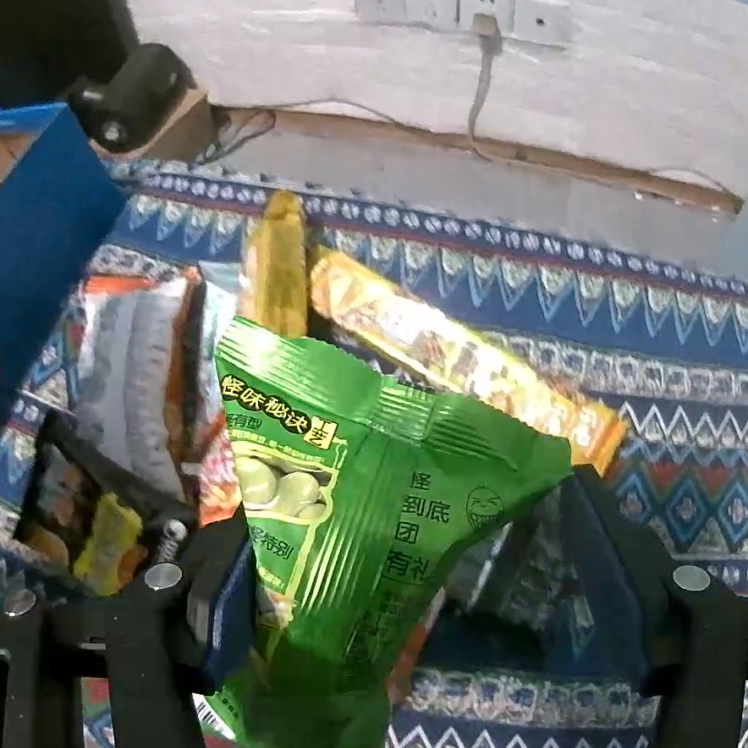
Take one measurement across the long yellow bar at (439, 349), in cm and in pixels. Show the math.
True size ≈ 21.0 cm
Opposite edges: (310, 274), (615, 452)
Size in the image = √((615 − 310)² + (452 − 274)²) = 353 px
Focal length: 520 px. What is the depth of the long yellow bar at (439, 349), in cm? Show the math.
Depth = focal length × true size ÷ size in the image = 520 × 21.0 ÷ 353 = 30.9 cm
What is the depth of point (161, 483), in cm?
24.8
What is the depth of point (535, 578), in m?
0.241
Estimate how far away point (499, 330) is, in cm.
33.3
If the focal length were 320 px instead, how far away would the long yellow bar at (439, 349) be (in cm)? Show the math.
Depth = focal length × true size ÷ size in the image = 320 × 21.0 ÷ 353 = 19.0 cm
